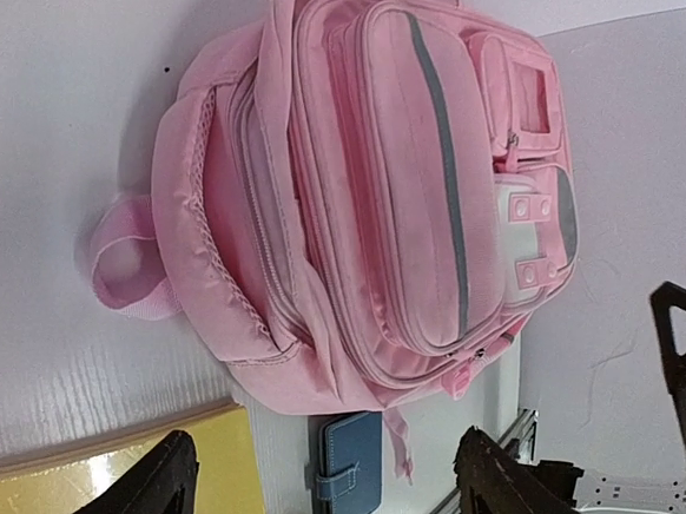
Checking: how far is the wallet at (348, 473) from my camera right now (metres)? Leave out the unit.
0.283

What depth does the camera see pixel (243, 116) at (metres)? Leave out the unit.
0.181

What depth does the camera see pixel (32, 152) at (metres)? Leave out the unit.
0.149

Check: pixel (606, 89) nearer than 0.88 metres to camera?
Yes

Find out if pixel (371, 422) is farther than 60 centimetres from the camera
No

